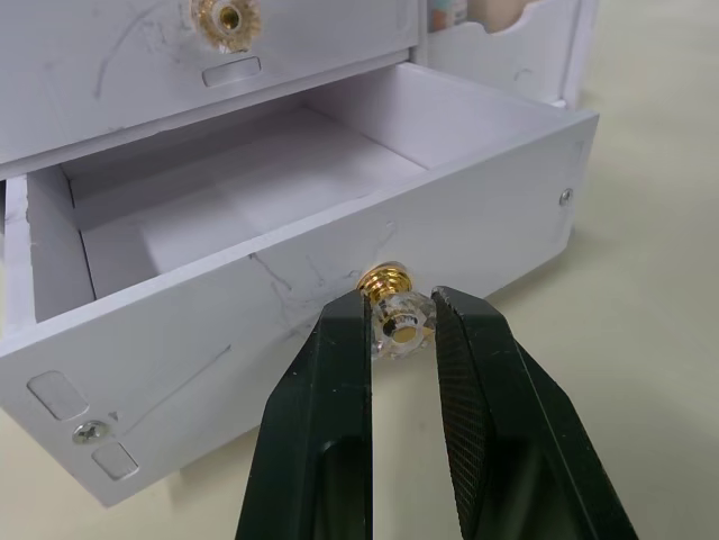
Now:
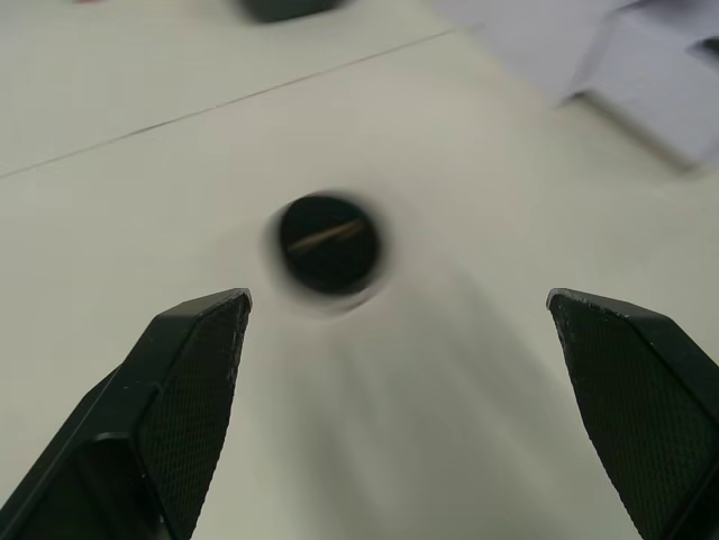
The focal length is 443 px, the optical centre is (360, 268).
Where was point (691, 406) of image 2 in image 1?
on the gripper
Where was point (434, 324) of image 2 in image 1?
out of view
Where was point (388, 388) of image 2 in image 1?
out of view
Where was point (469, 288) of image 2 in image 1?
out of view
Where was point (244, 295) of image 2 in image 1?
on the gripper
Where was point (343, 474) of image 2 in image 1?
out of view
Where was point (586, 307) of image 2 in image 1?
on the gripper
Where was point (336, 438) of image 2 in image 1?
out of view
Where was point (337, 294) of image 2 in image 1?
out of view
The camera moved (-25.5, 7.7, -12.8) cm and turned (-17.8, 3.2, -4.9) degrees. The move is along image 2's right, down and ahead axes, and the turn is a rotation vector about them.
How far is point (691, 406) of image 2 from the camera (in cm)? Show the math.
Same point in image 1: it moves with the camera, so can't triangulate
Depth ≈ 6.0 cm
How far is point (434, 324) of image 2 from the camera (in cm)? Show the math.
Same point in image 1: out of view, so can't triangulate
Depth ≈ 20.9 cm
